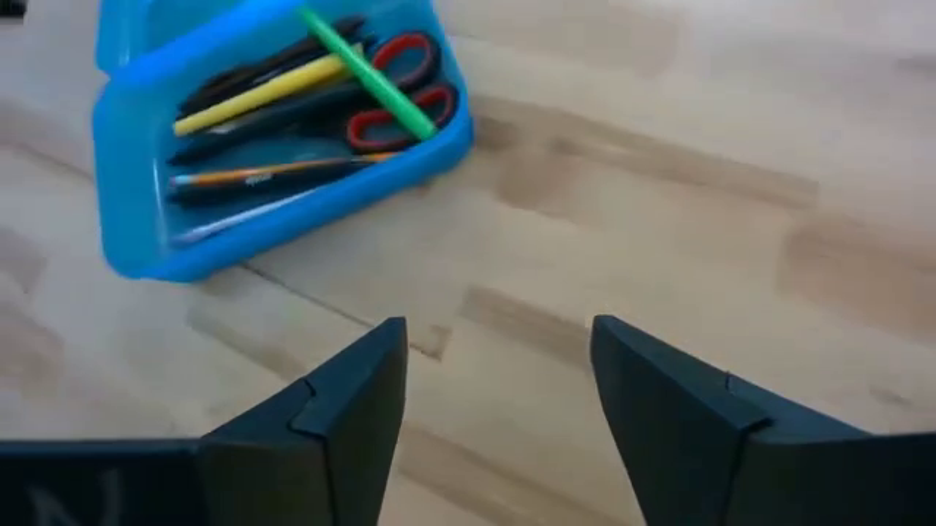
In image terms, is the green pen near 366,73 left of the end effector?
Yep

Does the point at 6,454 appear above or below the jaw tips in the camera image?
Below

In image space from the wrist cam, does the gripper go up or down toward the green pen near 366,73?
up

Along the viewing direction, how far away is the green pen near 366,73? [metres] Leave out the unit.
0.260

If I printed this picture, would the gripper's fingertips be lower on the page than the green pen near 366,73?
Yep

